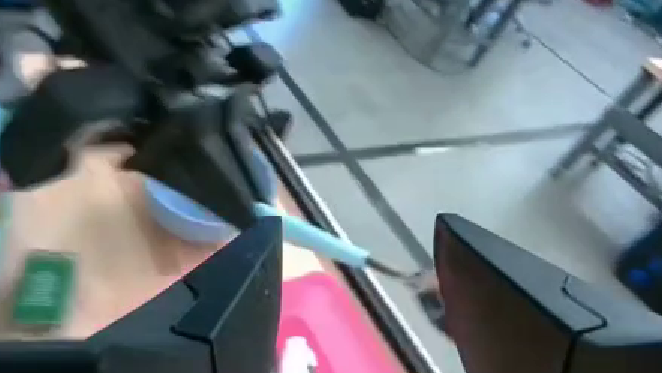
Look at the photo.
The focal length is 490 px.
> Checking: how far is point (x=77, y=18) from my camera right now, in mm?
Close to 233 mm.
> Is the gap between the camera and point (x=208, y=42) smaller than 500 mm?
Yes.
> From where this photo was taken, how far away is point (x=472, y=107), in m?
Its depth is about 3.221 m.
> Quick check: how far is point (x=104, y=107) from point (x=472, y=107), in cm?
~324.0 cm
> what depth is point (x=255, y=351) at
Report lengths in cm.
The depth is 7.9 cm.
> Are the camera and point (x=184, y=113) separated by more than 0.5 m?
No.
